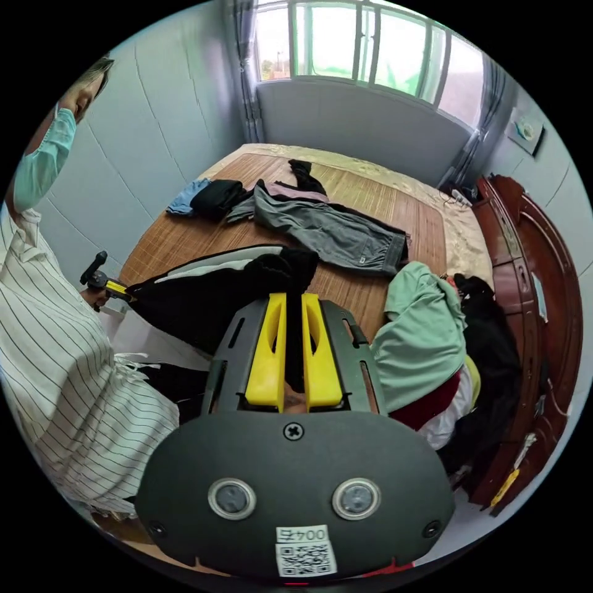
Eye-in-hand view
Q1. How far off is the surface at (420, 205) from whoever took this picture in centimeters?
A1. 94

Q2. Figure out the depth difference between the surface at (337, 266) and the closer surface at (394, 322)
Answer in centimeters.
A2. 23

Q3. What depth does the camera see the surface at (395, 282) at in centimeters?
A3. 64

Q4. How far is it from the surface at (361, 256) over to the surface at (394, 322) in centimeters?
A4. 35

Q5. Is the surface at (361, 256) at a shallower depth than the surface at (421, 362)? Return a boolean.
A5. false

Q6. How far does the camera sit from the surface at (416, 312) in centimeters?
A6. 49

